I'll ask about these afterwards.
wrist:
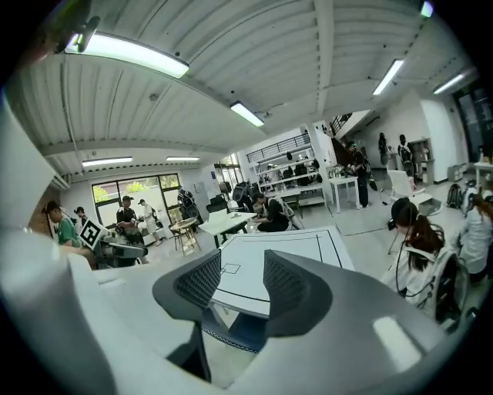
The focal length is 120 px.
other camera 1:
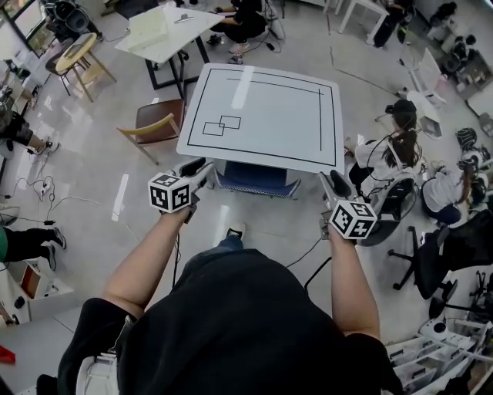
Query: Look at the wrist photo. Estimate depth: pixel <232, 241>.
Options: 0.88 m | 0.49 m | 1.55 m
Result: 0.88 m
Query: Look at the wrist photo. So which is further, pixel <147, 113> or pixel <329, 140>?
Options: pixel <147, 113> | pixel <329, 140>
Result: pixel <329, 140>
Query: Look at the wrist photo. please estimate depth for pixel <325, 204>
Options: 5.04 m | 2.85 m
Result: 2.85 m
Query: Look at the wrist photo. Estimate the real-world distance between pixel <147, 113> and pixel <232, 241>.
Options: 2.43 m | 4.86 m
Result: 2.43 m
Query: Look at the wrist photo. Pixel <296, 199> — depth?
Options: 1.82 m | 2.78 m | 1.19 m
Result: 2.78 m
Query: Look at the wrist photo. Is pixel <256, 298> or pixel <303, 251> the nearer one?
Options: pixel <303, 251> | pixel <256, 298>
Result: pixel <256, 298>
